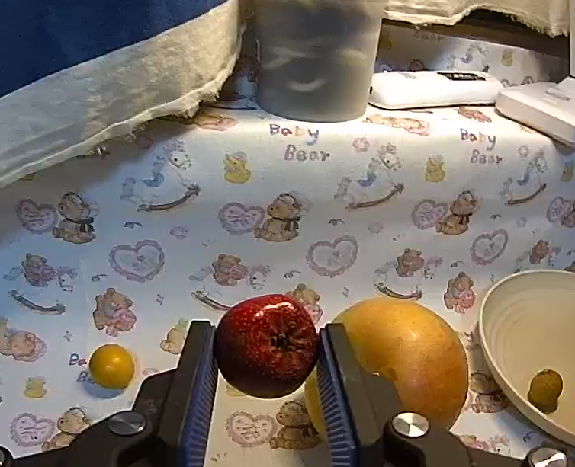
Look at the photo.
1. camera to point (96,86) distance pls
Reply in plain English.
The depth is 207 mm.
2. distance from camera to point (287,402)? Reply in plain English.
It's roughly 276 mm from the lens.
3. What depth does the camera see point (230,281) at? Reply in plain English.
Around 318 mm.
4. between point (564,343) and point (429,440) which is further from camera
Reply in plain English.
I'd go with point (564,343).
